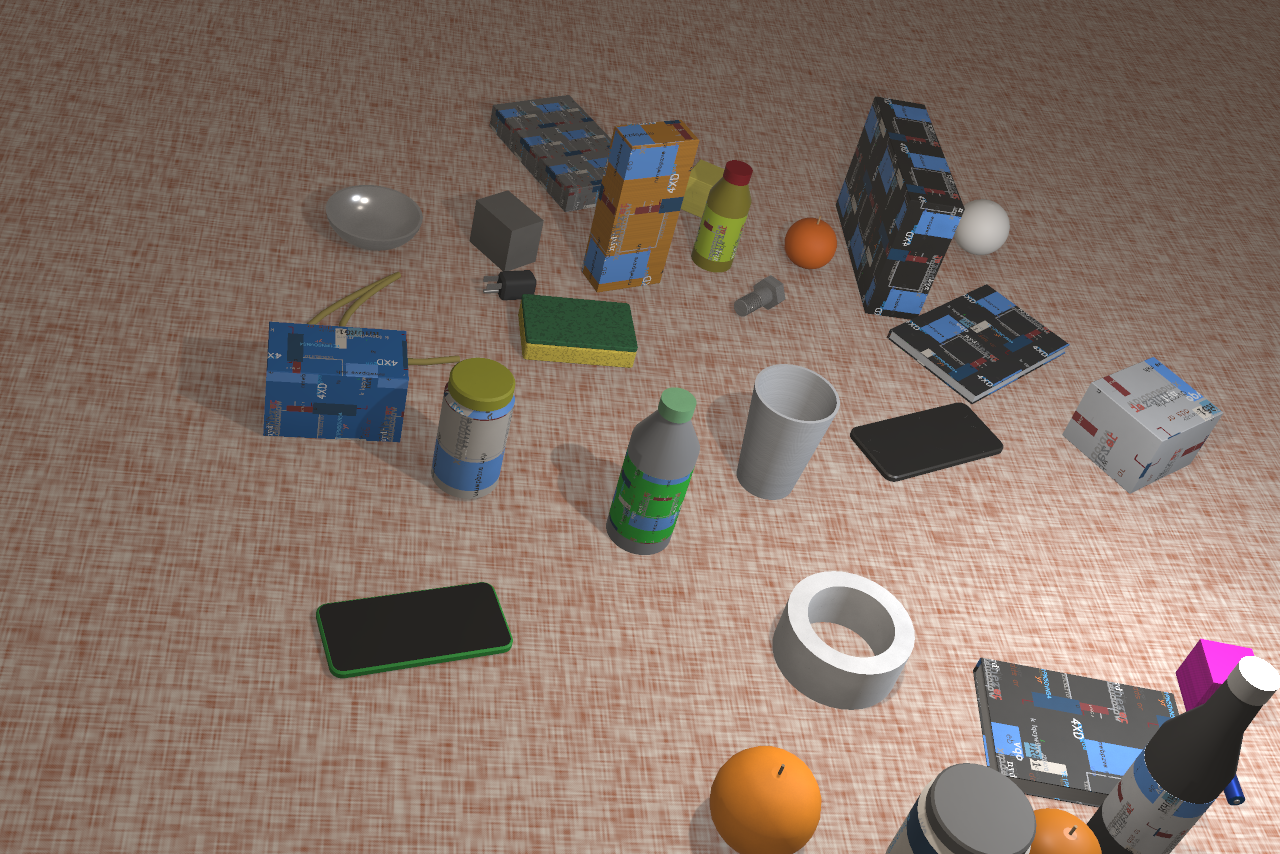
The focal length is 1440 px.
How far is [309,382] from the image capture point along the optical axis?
1246 mm

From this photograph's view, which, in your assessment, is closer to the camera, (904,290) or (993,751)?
(993,751)

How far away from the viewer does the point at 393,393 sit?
4.165 ft

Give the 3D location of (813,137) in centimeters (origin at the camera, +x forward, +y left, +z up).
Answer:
(189.2, -22.8, 38.1)

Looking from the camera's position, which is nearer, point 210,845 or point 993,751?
point 210,845

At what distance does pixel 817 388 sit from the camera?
4.393 ft

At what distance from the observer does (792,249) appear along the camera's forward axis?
1.634m

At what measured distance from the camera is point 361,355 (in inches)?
50.02

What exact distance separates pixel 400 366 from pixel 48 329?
33.8 centimetres

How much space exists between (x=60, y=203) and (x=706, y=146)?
77.1 cm

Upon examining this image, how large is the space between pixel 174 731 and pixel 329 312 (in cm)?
50.2

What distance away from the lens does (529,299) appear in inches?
57.60

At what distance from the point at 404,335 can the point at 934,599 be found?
0.538m

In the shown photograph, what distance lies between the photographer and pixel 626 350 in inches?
56.77

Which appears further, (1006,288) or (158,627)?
(1006,288)

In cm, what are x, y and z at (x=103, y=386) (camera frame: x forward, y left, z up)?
(128.5, 47.9, 3.6)

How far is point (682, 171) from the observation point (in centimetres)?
147.7

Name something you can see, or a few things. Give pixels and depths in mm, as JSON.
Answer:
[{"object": "bowl", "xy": [373, 217], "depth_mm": 1549}, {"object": "box", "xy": [1141, 424], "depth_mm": 1448}]
